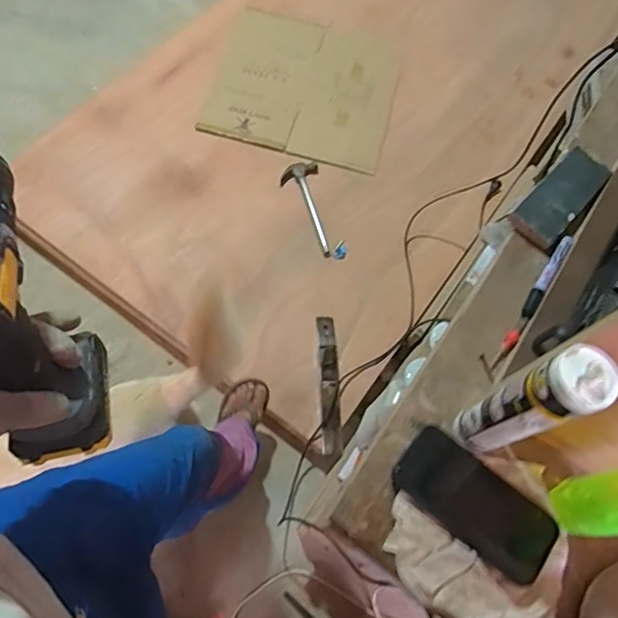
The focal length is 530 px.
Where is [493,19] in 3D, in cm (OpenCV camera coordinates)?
(63.5, -99.5, 184.4)

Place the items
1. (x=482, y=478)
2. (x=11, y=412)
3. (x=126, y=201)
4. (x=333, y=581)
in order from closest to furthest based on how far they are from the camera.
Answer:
1. (x=11, y=412)
2. (x=482, y=478)
3. (x=333, y=581)
4. (x=126, y=201)

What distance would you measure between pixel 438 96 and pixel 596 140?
1.007 metres

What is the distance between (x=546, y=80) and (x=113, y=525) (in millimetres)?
1857

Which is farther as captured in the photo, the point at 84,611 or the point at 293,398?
the point at 293,398

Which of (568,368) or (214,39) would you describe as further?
(214,39)

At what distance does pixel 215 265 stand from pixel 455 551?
106.3 centimetres

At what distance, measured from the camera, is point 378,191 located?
159.2 centimetres

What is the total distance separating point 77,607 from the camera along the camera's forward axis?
504 millimetres

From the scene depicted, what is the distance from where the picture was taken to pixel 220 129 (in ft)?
5.282

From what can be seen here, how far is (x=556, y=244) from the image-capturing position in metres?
0.692

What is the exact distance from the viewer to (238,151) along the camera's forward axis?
158.9 centimetres

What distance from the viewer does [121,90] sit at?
1612 millimetres

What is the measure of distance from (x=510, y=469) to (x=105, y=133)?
1.469 m

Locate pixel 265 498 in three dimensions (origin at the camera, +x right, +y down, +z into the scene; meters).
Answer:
(-0.107, 0.459, 1.278)

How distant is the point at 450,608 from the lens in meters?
0.512

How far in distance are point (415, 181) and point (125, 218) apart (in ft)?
2.811

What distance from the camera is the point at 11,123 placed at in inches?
71.57

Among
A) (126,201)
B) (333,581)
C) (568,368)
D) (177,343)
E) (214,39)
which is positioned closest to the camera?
(568,368)

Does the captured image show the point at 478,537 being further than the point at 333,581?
No

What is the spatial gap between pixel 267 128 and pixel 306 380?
817 mm

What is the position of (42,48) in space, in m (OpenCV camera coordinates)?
(-0.931, -0.911, 1.855)

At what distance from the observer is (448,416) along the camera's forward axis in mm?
593
